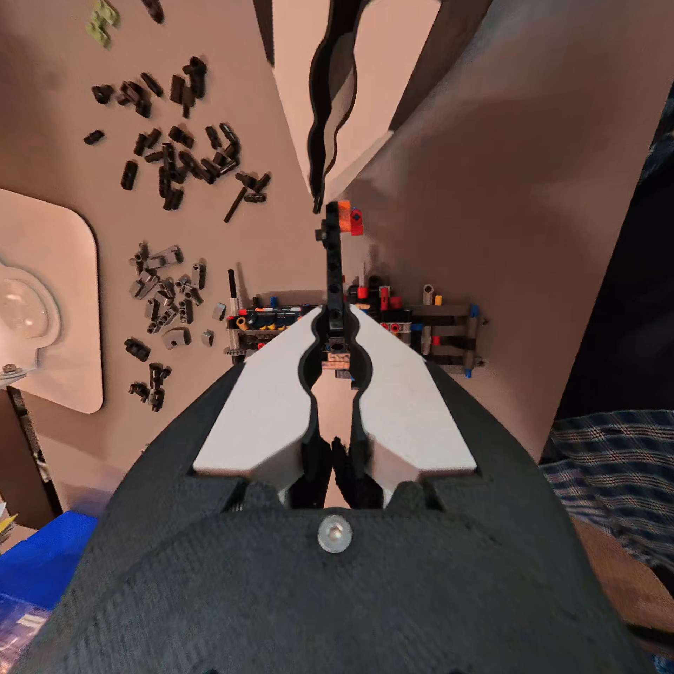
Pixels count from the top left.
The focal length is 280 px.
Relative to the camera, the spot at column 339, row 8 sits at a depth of 11 centimeters.
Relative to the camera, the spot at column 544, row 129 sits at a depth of 18 centimeters.
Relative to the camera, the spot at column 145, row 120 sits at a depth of 22 centimeters.
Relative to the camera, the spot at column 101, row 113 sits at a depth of 23 centimeters.
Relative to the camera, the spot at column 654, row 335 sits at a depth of 18 centimeters.
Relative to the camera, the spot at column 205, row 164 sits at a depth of 22 centimeters.
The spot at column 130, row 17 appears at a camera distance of 20 centimeters.
